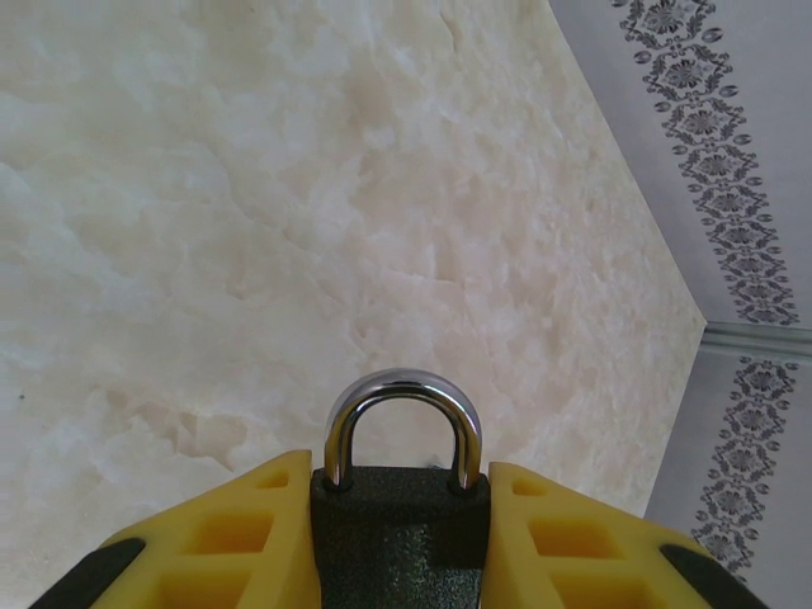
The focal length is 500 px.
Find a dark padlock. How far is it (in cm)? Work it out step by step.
Position in the image: (399, 532)
Endpoints: (311, 489), (489, 489)
Size in the image = 489 - 311 = 178 px
True size ≈ 2.9 cm
Distance = focal length · true size / size in the image = 500 · 2.9 / 178 = 8.1 cm
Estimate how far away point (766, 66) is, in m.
0.412
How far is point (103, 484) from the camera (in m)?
0.232
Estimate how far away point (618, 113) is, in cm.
50.3
